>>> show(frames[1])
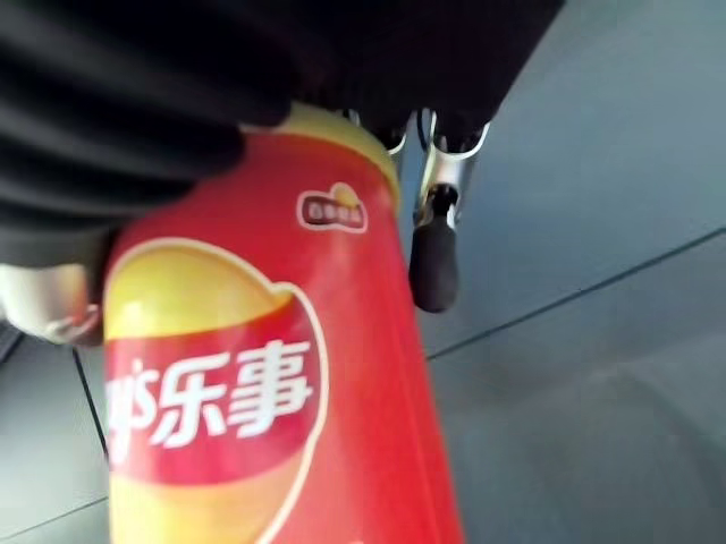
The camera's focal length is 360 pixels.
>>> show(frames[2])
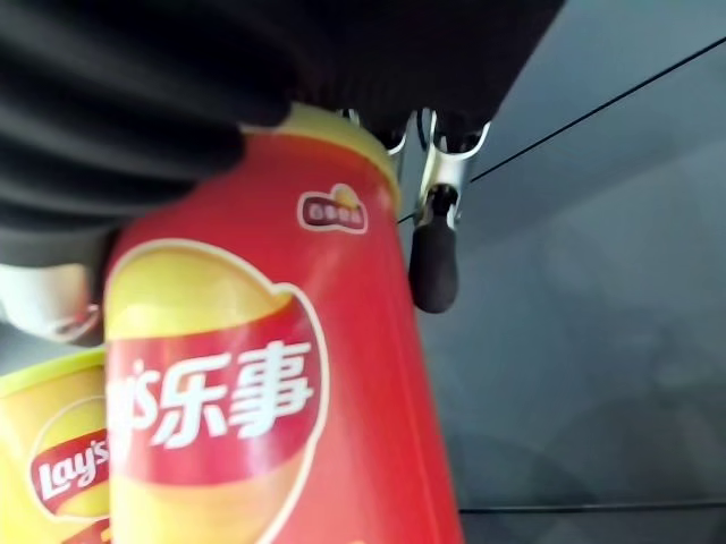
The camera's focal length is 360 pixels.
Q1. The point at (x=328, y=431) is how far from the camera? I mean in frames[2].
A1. 59 millimeters

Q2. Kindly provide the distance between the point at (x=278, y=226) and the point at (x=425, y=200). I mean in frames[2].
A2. 69 millimeters

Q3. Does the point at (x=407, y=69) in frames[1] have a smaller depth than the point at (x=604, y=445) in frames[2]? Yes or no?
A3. Yes

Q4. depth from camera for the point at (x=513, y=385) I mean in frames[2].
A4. 227 millimeters

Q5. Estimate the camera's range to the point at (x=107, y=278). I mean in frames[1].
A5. 67 millimeters

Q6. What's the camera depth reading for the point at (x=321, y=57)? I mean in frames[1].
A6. 54 millimeters

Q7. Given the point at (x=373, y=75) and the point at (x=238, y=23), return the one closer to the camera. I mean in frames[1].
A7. The point at (x=238, y=23)

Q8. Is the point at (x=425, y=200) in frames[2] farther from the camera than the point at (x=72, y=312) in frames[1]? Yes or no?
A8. Yes

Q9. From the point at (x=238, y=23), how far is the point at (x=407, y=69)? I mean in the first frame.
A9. 33 millimeters

